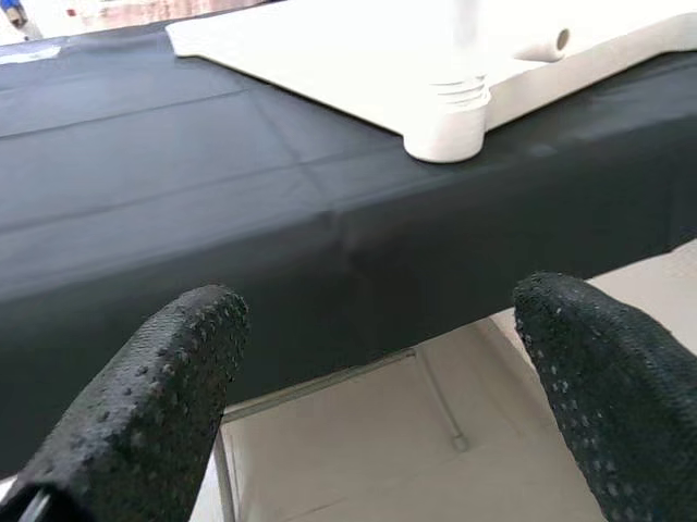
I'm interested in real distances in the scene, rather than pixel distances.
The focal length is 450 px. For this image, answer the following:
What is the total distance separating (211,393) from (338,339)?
17.2 centimetres

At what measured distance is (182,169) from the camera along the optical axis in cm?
29.9

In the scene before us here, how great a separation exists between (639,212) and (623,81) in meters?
0.12

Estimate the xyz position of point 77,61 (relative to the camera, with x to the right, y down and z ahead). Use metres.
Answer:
(-0.367, -0.271, 0.594)

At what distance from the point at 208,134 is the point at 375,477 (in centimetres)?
69.2

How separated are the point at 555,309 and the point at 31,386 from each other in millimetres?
236

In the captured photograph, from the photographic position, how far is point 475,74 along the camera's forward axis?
231 mm

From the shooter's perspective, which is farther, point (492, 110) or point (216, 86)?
point (216, 86)

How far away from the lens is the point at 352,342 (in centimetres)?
25.4

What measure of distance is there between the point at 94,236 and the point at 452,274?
200 mm

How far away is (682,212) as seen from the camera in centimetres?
29.5

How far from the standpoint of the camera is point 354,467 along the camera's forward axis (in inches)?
32.38

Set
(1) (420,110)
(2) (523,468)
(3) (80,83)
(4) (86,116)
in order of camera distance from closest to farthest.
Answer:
1. (1) (420,110)
2. (4) (86,116)
3. (3) (80,83)
4. (2) (523,468)

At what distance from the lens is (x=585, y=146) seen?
0.27 meters

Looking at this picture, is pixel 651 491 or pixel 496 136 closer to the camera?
pixel 651 491

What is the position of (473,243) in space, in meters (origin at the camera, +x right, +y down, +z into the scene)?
(0.070, -0.011, 0.256)

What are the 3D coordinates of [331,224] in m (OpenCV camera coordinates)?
(-0.011, -0.020, 0.239)

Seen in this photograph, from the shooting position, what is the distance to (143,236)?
0.777ft

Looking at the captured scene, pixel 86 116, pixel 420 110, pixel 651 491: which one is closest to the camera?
pixel 651 491

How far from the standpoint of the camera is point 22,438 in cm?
21.8

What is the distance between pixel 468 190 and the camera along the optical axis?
9.86 inches

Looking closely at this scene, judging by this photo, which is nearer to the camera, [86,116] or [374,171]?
[374,171]

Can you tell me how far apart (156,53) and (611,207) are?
578 millimetres
